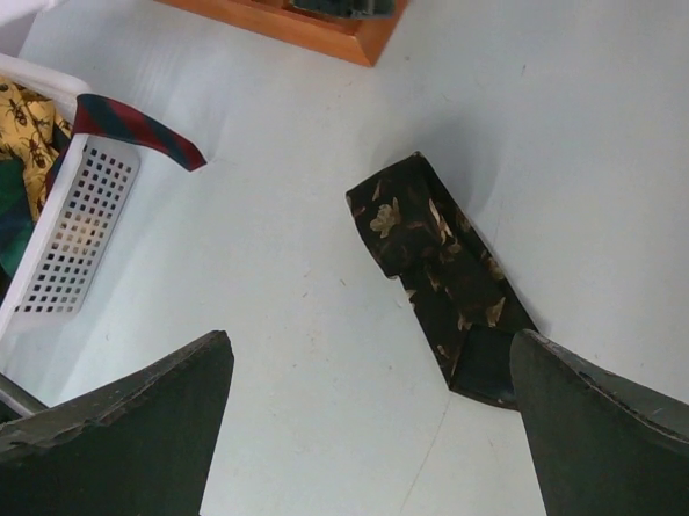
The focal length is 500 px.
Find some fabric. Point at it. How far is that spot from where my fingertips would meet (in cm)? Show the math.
Where the fingertips would meet: at (368, 339), depth: about 14.9 cm
Fabric: at (426, 246), depth: about 36.0 cm
Ahead = object depth - fingertip depth = 36.0 - 14.9 = 21.1 cm
Right of the fingertips: about 4.0 cm
Down from the fingertips: about -4.1 cm
Straight-line distance = sqrt(ahead^2 + right^2 + down^2) = sqrt(21.1^2 + 4.0^2 + (-4.1)^2) = 21.9 cm
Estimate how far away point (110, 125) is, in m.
0.426
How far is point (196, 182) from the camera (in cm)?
50.8
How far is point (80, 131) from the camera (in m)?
0.420
